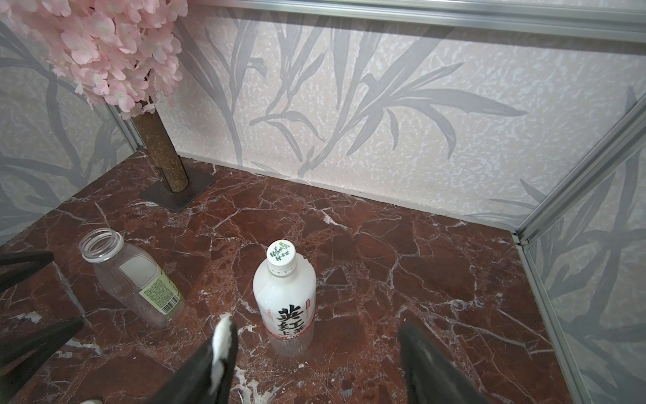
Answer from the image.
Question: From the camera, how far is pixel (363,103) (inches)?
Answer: about 20.1 inches

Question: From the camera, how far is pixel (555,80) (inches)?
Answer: about 15.5 inches

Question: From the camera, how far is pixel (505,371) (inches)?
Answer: about 14.4 inches

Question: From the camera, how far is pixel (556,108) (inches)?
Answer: about 16.4 inches

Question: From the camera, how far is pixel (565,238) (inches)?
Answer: about 19.4 inches

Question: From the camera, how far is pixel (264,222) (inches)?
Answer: about 22.0 inches

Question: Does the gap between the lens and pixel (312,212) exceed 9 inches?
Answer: yes

